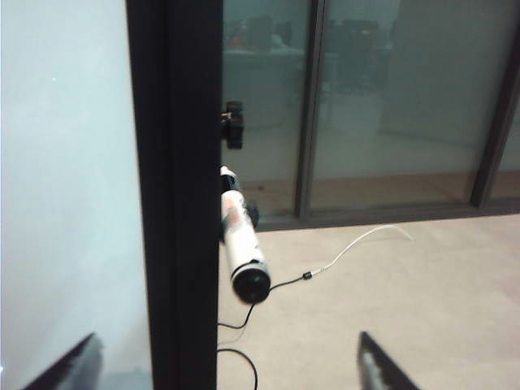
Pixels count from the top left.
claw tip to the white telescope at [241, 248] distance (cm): 6.3
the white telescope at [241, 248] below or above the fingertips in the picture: above
